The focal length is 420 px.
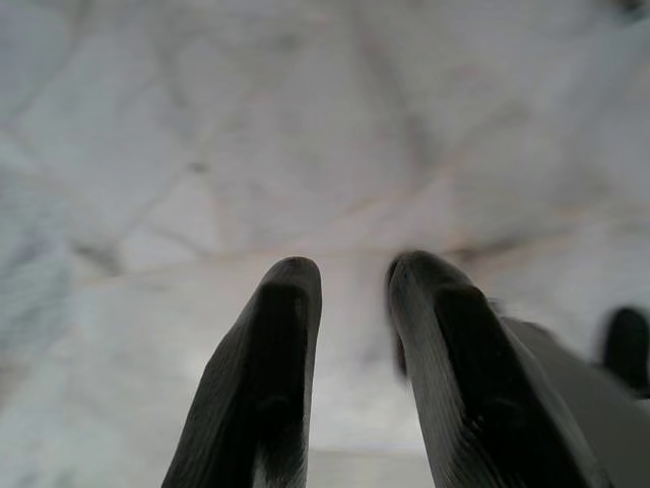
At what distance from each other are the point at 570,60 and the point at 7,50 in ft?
3.553

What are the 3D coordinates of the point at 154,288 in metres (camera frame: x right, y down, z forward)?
(-0.319, 0.080, 0.753)

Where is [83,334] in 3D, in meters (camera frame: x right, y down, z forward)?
(-0.463, 0.171, 0.773)

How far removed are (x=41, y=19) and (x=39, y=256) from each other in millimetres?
469

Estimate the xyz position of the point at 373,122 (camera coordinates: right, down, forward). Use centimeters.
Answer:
(8.0, -21.7, 73.3)

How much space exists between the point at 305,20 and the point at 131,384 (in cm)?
74.5

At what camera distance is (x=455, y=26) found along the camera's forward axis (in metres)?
0.743

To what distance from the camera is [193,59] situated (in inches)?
30.19

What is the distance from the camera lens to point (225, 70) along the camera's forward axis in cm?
76.0

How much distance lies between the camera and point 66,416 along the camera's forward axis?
0.777 metres

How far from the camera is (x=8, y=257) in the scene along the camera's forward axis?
0.800 meters

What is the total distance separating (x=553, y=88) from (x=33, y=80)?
99.2 cm

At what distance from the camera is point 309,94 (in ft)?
2.450

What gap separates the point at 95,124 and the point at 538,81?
2.721 feet

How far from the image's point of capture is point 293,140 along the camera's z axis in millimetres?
742

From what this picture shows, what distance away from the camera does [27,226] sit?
797 mm

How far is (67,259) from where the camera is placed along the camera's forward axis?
2.565ft

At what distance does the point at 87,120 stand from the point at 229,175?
30.9 centimetres
